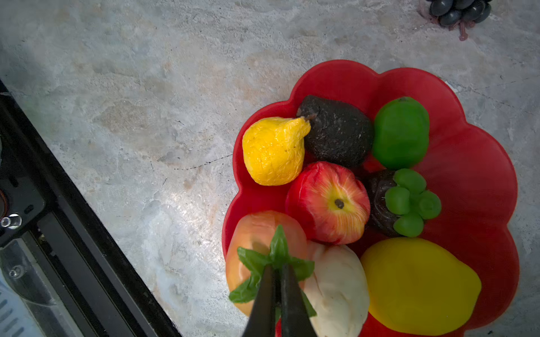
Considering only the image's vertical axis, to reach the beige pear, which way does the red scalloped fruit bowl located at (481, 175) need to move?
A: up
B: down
B
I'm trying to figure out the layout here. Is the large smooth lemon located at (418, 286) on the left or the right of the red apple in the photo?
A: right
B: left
A
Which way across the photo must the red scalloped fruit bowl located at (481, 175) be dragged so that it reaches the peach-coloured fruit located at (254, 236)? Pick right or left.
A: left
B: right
A
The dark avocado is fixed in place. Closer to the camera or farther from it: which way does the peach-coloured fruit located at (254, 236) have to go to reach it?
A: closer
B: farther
B
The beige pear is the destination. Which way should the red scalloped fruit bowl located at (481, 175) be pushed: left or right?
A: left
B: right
A
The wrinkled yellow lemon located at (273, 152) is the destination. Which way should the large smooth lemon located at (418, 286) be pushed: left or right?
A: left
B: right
A
